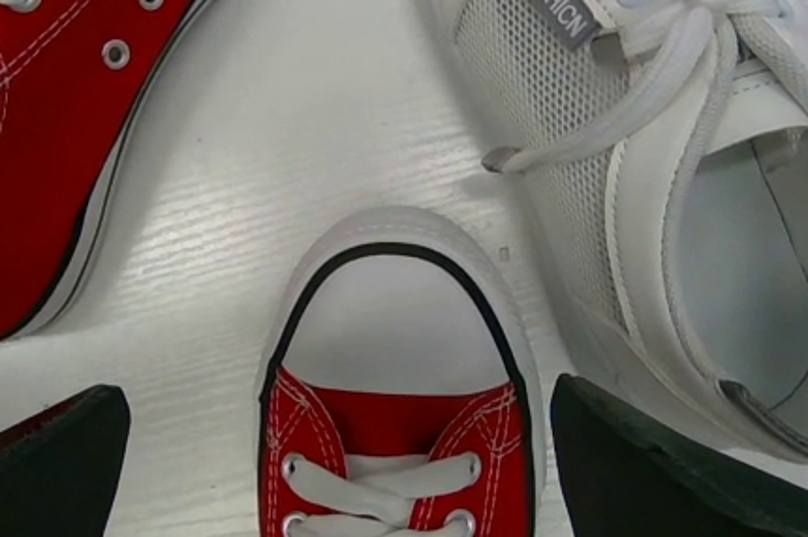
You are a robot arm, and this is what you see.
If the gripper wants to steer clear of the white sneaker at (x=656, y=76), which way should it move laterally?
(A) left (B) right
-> (A) left
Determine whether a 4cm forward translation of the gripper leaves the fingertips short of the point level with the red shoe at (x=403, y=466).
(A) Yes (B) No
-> (B) No
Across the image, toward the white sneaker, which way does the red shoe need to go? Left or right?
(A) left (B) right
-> (B) right
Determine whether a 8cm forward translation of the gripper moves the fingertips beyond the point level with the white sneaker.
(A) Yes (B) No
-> (A) Yes
